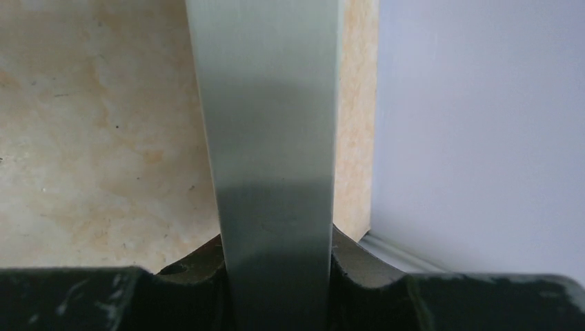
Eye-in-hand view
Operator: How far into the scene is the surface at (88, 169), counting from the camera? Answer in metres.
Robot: 0.240 m from the camera.
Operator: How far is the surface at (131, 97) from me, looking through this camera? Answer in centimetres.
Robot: It's about 24.9 cm away.
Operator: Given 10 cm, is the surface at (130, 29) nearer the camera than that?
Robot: no
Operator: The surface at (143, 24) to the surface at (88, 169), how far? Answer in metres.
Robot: It comes to 0.126 m.
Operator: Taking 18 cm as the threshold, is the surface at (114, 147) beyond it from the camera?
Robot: yes
